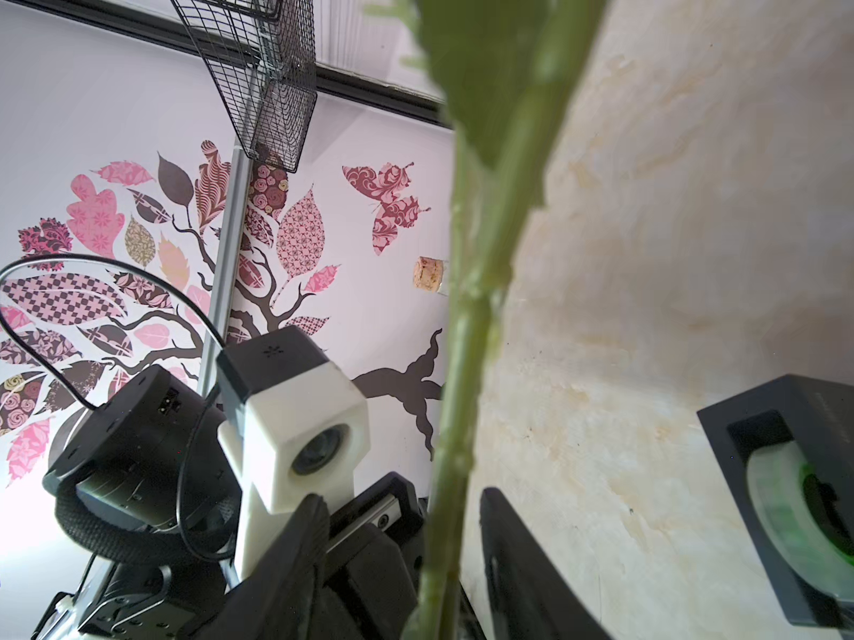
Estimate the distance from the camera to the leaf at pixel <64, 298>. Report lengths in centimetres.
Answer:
Around 61.8 centimeters.
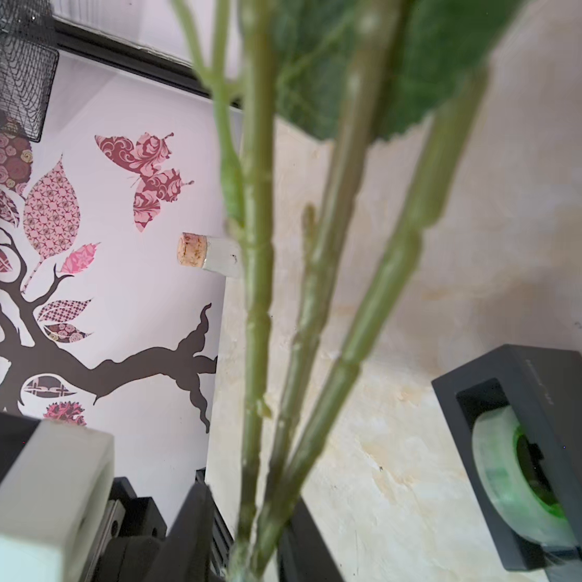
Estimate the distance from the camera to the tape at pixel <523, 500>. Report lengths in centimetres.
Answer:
Around 13.5 centimeters.
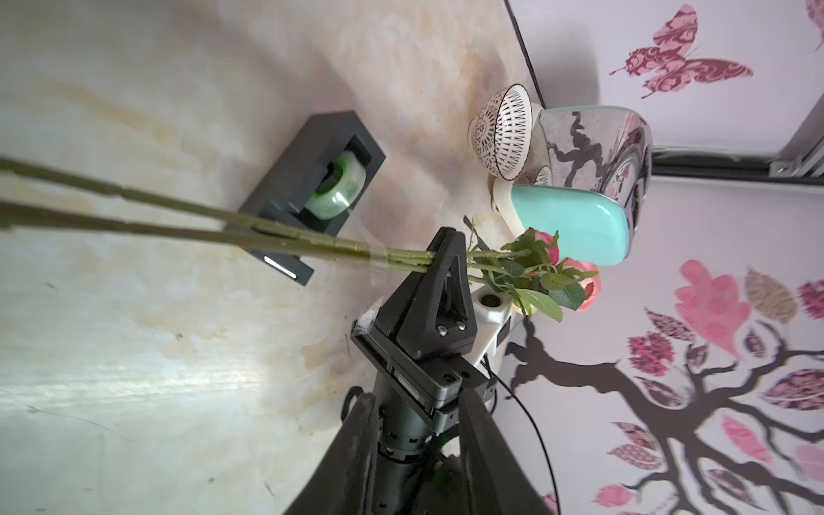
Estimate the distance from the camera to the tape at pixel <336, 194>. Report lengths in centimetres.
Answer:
Around 19.6 centimeters.
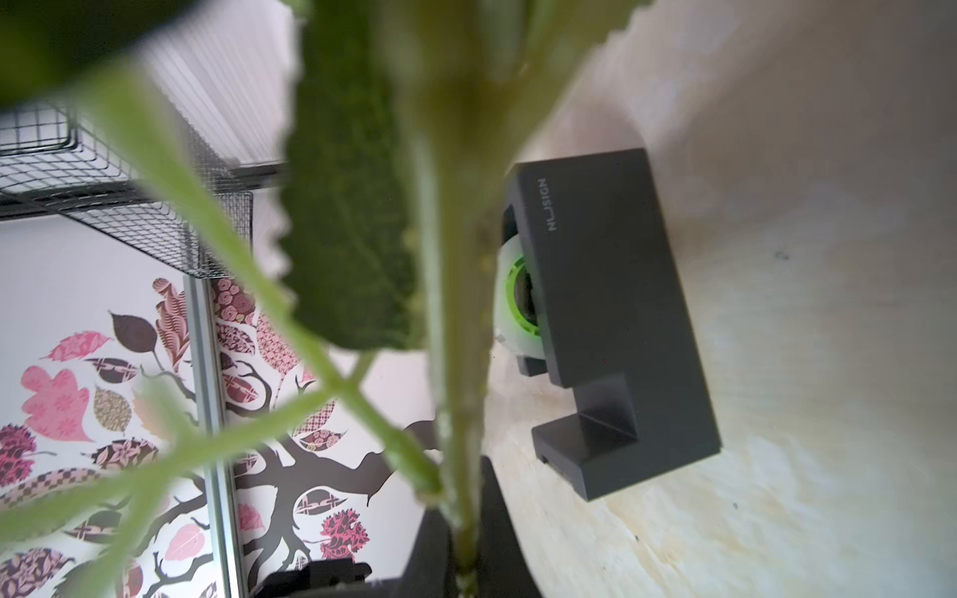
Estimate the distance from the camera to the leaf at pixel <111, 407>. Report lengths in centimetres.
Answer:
Around 55.8 centimeters.
